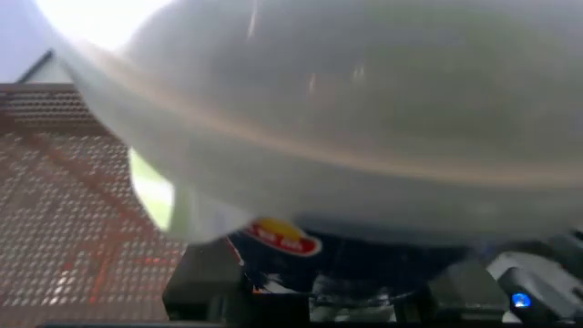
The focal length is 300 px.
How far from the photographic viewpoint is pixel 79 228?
40.4cm

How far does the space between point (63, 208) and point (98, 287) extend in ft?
0.445

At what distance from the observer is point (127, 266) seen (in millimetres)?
373

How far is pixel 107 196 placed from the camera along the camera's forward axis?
0.426m

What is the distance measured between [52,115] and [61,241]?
0.221m

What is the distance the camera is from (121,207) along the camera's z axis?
41.9cm

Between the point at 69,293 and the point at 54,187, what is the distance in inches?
6.44

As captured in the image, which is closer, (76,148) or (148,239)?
(148,239)

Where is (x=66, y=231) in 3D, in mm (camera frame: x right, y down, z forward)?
(-299, 87, 401)

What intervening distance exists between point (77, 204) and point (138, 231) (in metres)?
0.103

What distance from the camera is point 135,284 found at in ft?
1.169

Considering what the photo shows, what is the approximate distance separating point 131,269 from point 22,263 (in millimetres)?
140

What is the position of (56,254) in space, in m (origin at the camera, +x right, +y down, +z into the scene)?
(-0.300, 0.113, 0.384)

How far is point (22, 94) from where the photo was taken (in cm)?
46.6

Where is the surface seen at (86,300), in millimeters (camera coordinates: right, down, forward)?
(-239, 156, 349)

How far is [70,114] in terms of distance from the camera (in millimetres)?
488

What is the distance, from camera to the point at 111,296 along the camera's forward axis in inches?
13.77

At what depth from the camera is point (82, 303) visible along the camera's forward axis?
0.347 metres

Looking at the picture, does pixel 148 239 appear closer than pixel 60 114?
Yes

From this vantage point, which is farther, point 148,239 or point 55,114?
point 55,114

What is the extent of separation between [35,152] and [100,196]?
5.59 inches
